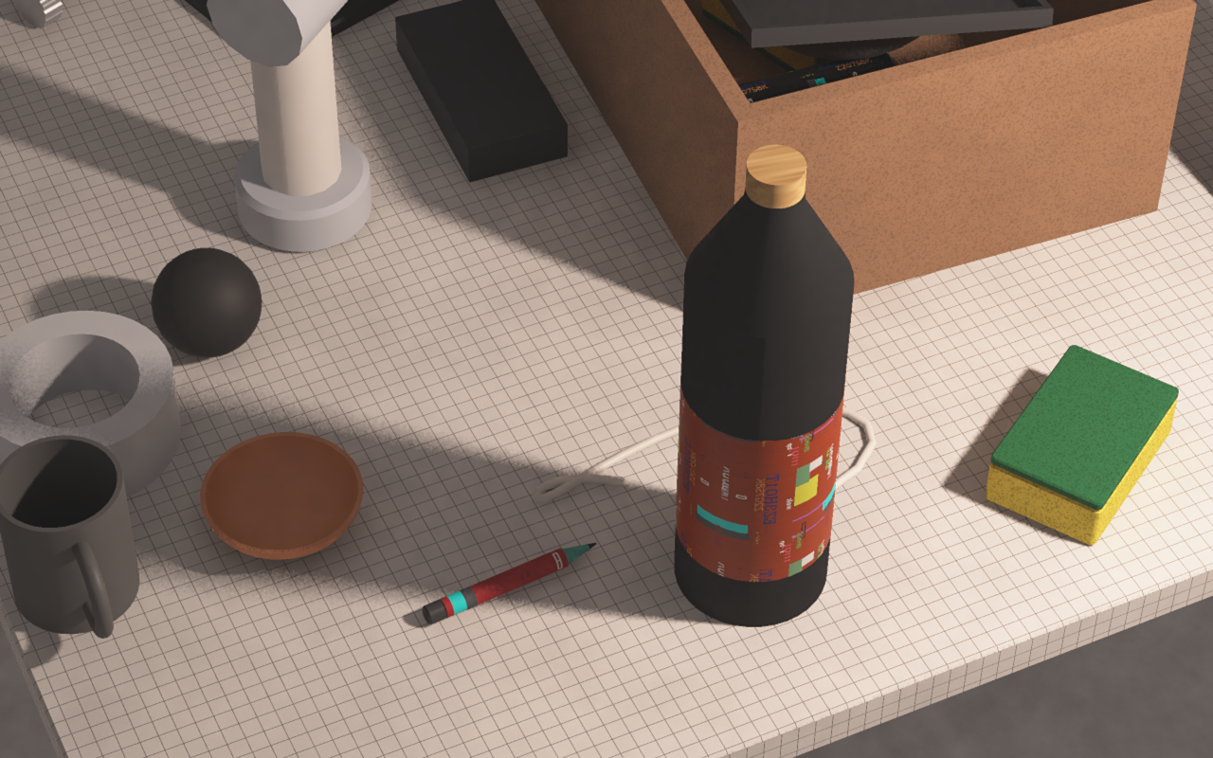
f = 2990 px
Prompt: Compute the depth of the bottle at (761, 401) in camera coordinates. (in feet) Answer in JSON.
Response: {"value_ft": 5}

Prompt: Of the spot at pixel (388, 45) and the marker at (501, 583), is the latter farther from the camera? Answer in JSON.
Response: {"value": false}

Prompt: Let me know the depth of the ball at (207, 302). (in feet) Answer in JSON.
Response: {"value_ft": 6}

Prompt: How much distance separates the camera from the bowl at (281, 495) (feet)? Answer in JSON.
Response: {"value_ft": 6}

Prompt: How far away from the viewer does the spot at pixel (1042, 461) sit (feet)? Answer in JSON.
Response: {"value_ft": 6}

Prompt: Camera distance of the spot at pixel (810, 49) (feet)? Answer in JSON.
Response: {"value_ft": 6}

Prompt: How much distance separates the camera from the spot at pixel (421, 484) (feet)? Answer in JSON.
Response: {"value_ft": 6}

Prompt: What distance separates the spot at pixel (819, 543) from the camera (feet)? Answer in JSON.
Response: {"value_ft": 5}

